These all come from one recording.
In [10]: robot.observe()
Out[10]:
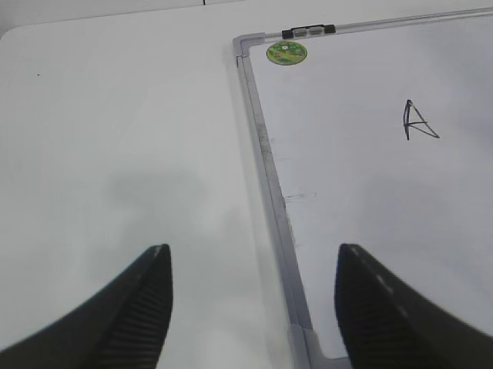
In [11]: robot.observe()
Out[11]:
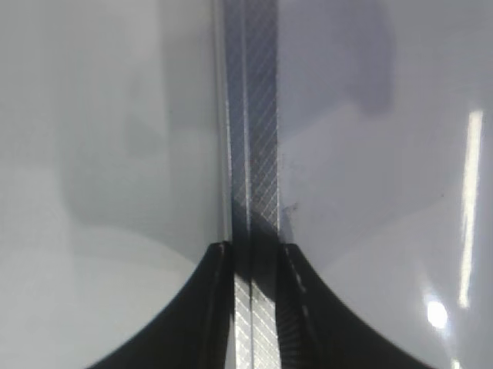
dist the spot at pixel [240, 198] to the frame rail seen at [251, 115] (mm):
28
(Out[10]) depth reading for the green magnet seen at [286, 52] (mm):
521
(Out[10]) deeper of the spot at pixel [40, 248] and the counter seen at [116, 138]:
counter seen at [116, 138]
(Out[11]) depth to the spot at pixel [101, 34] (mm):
105
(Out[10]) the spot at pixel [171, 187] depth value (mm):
387
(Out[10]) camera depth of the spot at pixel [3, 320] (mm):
309
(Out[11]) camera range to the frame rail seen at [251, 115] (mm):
126
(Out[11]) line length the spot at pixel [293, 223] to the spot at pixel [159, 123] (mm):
62
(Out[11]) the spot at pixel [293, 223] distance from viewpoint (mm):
142
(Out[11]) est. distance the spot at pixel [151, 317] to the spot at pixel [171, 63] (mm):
82
